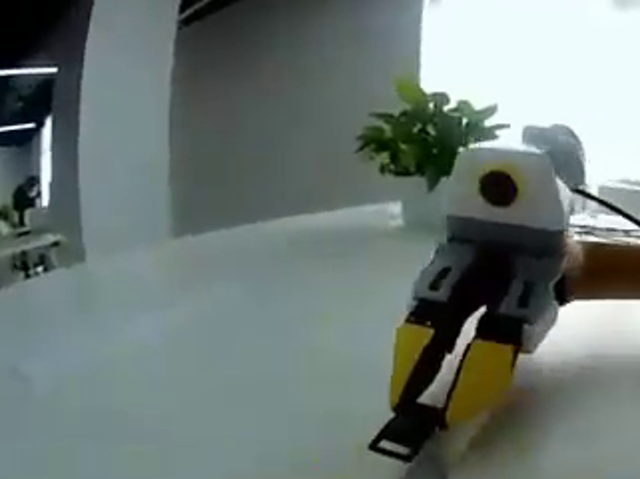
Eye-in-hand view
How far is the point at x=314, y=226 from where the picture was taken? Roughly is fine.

1.18 meters.

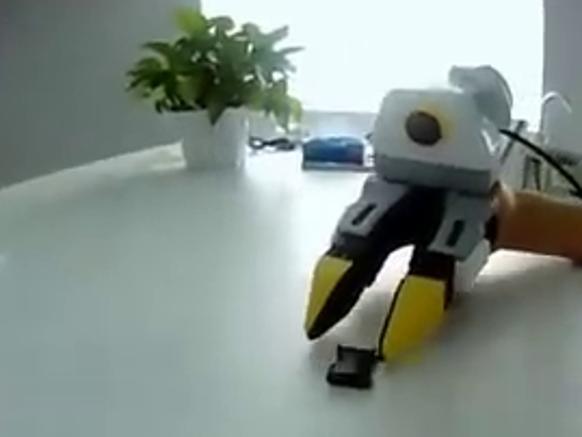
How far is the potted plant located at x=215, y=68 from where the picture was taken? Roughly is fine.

0.91 meters.

